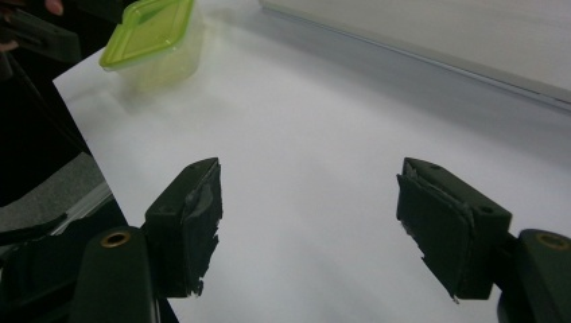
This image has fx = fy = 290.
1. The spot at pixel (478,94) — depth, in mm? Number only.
226
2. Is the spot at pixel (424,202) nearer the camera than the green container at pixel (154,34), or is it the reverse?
spot at pixel (424,202)
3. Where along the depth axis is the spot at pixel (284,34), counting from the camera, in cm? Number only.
35.0
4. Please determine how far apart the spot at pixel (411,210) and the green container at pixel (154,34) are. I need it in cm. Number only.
38.2
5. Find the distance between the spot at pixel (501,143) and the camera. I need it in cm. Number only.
19.9
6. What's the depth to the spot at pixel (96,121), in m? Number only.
0.351
